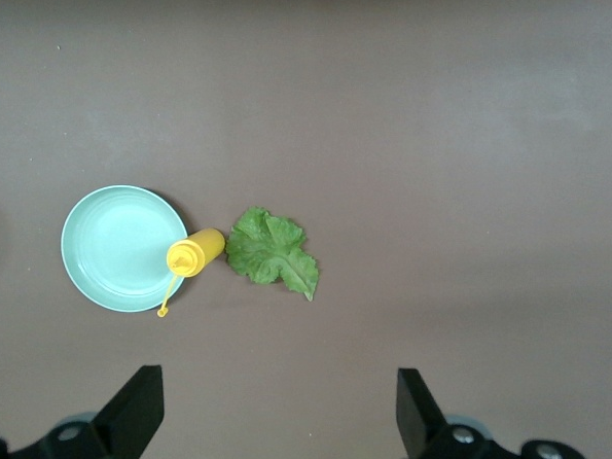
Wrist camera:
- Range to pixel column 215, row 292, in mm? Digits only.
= 646
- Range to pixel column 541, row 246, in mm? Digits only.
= 627
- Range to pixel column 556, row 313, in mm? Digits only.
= 642
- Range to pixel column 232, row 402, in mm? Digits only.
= 671
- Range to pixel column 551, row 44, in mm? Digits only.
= 587
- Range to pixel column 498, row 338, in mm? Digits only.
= 649
